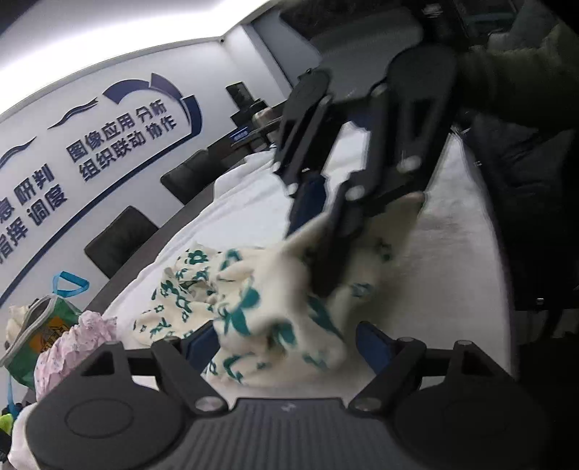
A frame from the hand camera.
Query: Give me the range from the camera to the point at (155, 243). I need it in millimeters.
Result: 821 mm
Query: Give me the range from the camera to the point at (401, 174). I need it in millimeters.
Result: 97 mm
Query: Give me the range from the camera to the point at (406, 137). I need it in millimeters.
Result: 97 mm
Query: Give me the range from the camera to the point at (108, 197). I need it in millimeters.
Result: 2148 mm
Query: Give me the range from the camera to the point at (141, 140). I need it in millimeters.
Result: 2409 mm
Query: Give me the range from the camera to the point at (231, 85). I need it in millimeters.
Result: 3396 mm
